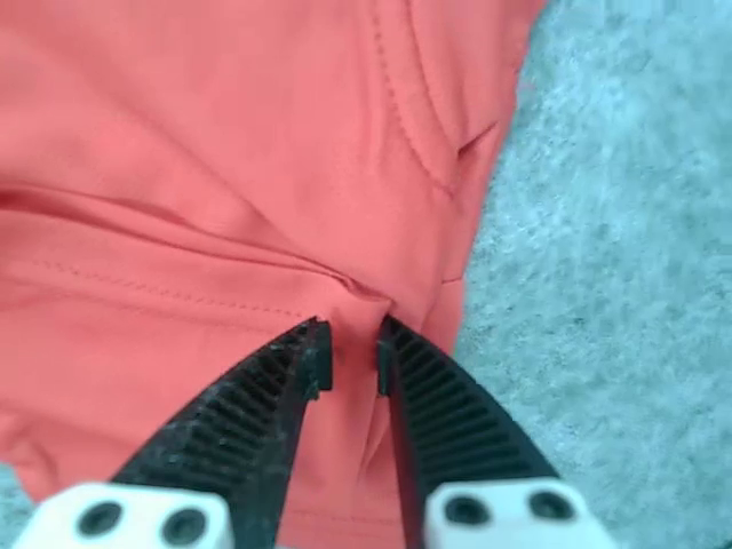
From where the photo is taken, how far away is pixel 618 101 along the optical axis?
0.126 meters

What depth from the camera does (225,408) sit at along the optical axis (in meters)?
0.097

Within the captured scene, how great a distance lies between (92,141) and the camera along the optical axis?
123 mm

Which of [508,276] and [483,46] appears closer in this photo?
[483,46]

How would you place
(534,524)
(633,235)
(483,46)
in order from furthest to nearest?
1. (633,235)
2. (483,46)
3. (534,524)

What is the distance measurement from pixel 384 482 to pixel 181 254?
0.282 ft

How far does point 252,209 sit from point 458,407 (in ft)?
0.220

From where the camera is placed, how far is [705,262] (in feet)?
0.459

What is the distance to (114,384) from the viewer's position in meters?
0.139

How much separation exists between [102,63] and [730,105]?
0.149 meters

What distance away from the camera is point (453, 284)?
137 millimetres

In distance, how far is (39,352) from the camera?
137 millimetres

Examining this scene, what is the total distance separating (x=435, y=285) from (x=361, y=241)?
2.3cm

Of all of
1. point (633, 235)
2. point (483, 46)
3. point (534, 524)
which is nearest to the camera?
point (534, 524)

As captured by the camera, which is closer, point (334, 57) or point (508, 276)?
point (334, 57)

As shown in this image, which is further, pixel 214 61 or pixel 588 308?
pixel 588 308

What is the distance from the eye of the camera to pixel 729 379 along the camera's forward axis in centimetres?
15.3

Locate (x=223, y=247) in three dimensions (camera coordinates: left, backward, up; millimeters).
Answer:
(34, -131, 5)

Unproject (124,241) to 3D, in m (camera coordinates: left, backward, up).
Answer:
(0.059, -0.131, 0.006)

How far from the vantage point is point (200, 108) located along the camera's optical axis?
0.120 m

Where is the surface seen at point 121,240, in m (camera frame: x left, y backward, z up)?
(0.060, -0.130, 0.007)

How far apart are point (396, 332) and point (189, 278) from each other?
0.179 ft

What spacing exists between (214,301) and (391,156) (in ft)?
0.192
